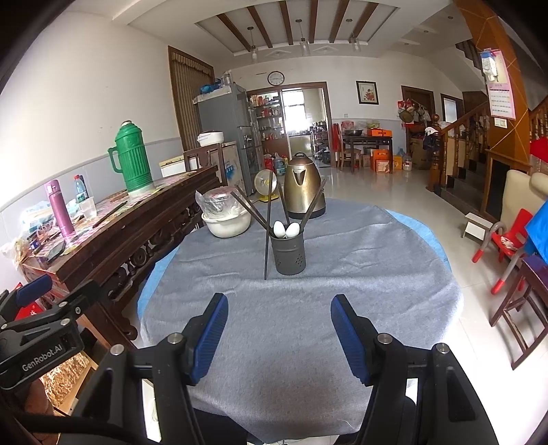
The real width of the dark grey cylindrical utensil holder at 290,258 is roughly 7.1cm.
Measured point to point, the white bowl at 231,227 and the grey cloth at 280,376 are 50.3cm apart.
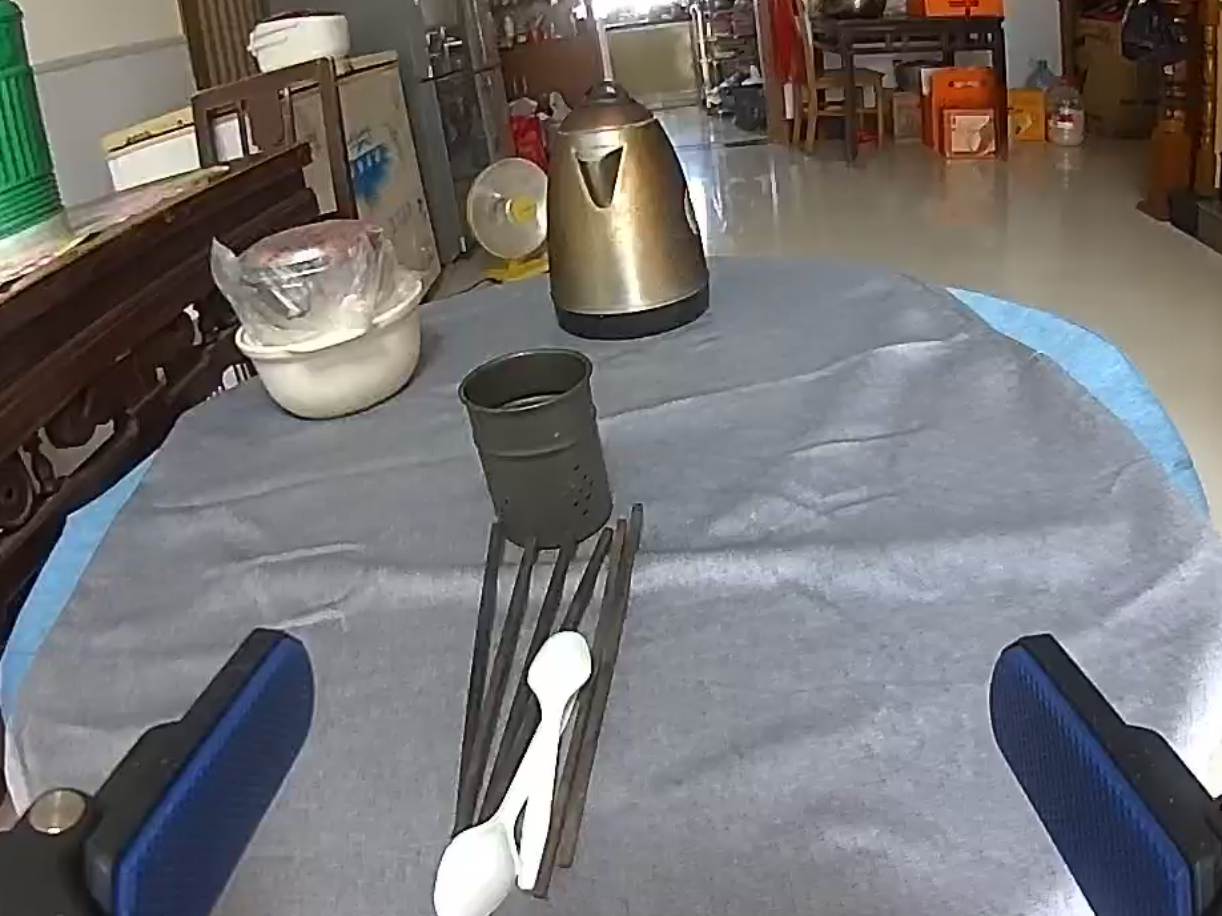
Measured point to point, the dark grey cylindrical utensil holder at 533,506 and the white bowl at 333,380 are 28.8cm apart.
